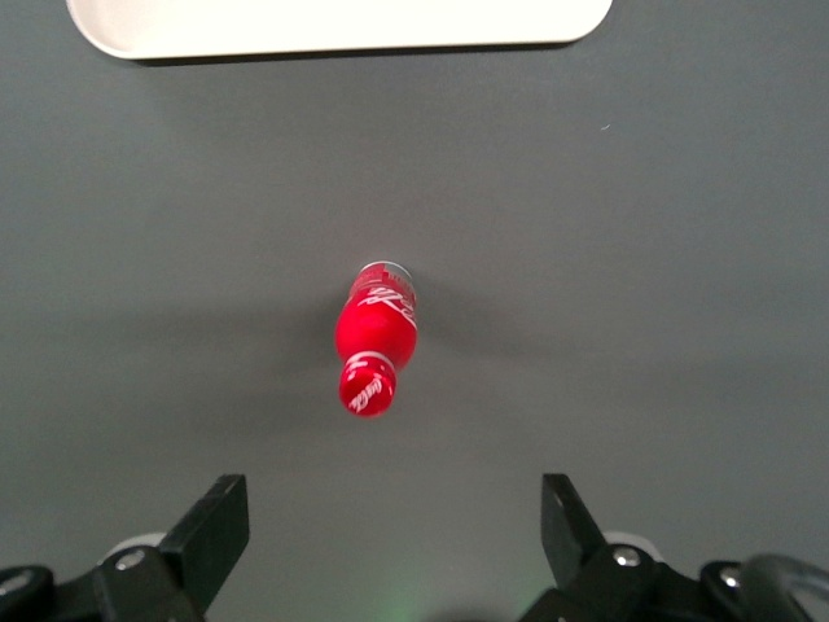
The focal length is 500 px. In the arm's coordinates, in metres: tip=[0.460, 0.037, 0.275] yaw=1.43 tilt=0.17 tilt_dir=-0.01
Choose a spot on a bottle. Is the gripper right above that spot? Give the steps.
Bottle: pixel (376, 336)
Going straight down, the gripper lands at: (398, 323)
Offset right in the image ≈ -0.013 m
Offset up in the image ≈ -0.002 m
Image right, in the arm's axes = (cos(yaw), sin(yaw)) = (cos(1.43), sin(1.43)) = (0.140, 0.990)
Image up, in the arm's axes = (-sin(yaw), cos(yaw)) = (-0.990, 0.140)
Move = offset right × image right + offset up × image up = -0.013 × (0.140, 0.990) + (-0.002) × (-0.990, 0.140) = (0.000, -0.013) m
Goal = tip + move = (0.460, 0.037) + (0.000, -0.013) = (0.460, 0.024) m
Distance to move = √(0.000² + (-0.013)²) = 0.013 m
Lined up (within 0.02 m)? 0.013 < 0.02, so yes
